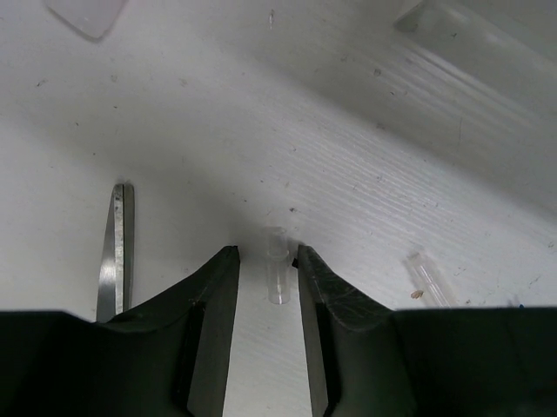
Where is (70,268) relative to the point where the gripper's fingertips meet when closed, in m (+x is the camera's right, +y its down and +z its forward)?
(-0.092, 0.009, 0.007)

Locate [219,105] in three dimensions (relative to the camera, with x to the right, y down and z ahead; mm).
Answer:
(-24, -42, 132)

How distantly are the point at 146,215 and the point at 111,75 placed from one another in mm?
57

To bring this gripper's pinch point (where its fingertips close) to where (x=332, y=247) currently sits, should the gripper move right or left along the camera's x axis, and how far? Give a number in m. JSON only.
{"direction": "right", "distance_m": 0.029}

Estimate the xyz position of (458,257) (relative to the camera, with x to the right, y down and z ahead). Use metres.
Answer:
(0.079, 0.020, 0.150)

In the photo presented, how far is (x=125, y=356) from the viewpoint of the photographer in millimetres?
47

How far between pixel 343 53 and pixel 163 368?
11.8 cm

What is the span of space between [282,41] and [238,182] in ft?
0.184

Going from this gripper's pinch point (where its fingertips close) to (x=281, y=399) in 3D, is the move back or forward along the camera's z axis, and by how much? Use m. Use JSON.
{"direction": "forward", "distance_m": 0.028}

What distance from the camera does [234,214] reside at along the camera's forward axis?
0.479ft

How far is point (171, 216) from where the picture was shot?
0.147m

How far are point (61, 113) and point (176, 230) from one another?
65 mm

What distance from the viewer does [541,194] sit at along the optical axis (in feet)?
0.460

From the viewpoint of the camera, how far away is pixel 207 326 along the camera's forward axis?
3.24 inches

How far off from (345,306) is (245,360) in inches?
4.31

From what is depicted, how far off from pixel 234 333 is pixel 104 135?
106 millimetres

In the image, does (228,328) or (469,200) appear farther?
(469,200)

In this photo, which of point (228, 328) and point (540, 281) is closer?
point (228, 328)

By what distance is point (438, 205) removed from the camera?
14.3 centimetres

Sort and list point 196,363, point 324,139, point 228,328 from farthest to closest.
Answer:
1. point 324,139
2. point 228,328
3. point 196,363

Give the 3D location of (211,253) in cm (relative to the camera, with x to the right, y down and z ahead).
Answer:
(-3.1, 1.8, 15.2)

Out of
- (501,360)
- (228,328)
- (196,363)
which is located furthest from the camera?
(228,328)

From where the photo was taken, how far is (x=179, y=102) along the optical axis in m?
0.132

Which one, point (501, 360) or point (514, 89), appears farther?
point (514, 89)

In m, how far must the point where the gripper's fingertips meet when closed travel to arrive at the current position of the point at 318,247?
0.023

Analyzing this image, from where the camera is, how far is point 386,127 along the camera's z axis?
0.438 ft

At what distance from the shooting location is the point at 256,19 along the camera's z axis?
123 mm
